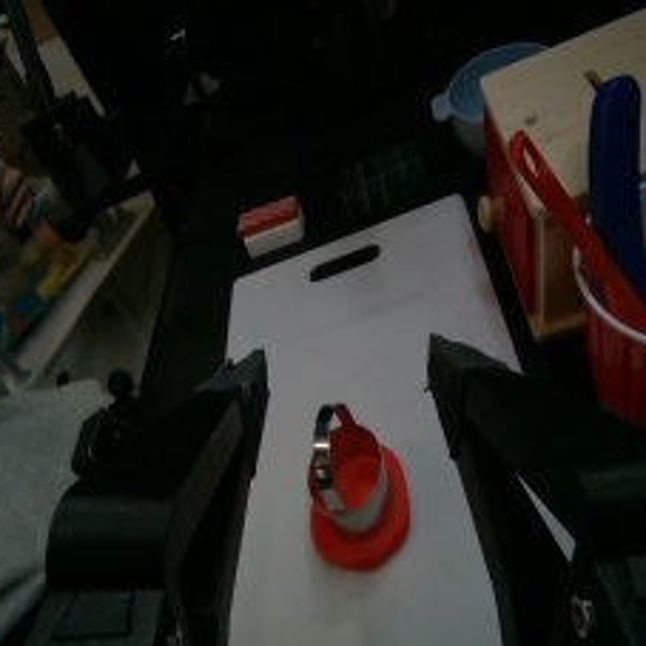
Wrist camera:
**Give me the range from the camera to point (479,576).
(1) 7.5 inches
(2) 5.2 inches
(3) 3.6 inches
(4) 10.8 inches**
4

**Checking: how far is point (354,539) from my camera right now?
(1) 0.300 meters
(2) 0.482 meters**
1

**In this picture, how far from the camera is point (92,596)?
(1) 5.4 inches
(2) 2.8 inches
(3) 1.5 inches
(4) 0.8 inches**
2

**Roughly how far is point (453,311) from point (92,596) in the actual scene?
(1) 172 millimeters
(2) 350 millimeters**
2

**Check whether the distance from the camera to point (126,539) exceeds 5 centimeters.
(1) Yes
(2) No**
1

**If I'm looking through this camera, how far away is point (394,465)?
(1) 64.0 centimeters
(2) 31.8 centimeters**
2

